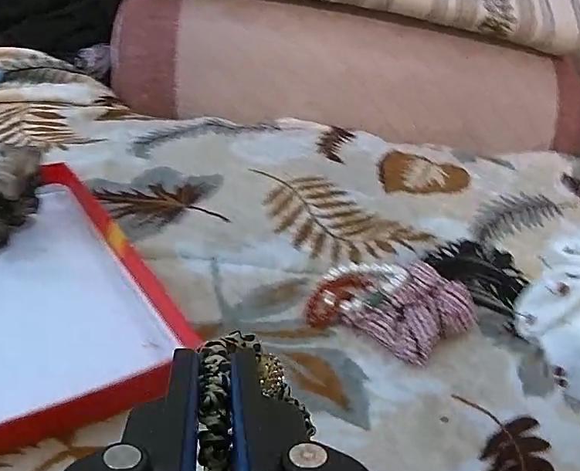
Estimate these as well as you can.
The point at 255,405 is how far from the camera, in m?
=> 0.095 m
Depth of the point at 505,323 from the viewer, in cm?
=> 35.8 cm
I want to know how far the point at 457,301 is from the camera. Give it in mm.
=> 329 mm
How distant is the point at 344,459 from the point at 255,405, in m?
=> 0.024 m
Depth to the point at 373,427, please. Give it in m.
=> 0.258 m
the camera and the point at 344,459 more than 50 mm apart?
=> Yes
